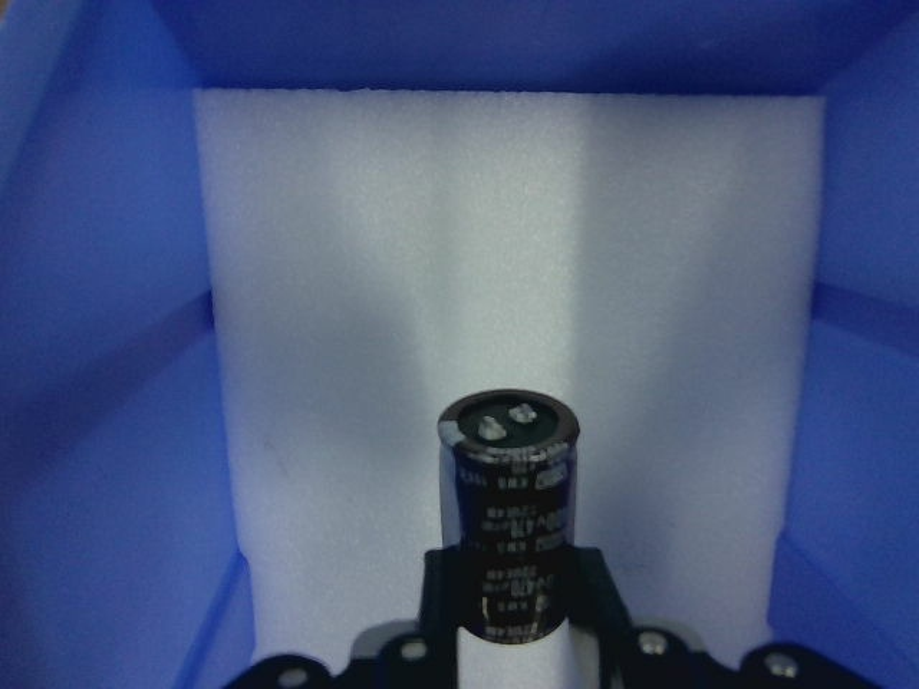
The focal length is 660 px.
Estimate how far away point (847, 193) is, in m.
0.216
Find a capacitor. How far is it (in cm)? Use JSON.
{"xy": [509, 452], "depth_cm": 13.5}
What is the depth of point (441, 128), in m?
0.215
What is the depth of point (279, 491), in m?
0.240
